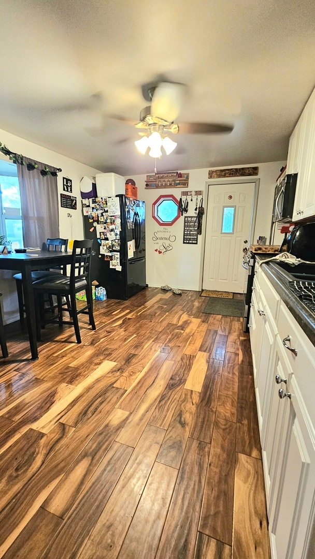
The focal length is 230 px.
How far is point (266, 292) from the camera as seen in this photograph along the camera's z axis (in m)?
1.45

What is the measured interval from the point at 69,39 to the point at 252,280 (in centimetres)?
239

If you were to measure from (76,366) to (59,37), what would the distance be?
7.34 feet

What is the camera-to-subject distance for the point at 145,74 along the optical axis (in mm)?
1632

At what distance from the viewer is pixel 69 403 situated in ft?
4.94

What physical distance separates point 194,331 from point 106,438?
1.54m

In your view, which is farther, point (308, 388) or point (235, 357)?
point (235, 357)

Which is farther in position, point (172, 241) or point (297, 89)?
point (172, 241)

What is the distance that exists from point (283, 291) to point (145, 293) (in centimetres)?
333

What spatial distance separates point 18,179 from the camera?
8.99 ft

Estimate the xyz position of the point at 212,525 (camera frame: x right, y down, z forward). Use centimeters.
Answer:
(21, 95, 88)

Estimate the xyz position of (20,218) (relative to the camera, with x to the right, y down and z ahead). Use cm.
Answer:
(-170, -76, 284)

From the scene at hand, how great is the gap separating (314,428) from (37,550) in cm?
104

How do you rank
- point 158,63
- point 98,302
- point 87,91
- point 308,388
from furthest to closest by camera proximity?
point 98,302 > point 87,91 > point 158,63 > point 308,388

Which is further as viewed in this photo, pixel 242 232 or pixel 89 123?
pixel 242 232

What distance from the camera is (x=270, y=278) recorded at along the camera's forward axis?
1.30 m

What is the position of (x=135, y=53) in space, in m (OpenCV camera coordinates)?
(-0.14, -1.43, 1.45)

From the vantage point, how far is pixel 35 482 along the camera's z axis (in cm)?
103

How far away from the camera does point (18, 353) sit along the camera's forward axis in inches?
83.0

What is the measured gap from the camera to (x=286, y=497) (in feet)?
2.18

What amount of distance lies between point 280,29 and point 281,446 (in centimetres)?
204

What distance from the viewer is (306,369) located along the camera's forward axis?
587mm

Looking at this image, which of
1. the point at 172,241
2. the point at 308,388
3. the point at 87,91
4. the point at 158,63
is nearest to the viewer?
the point at 308,388
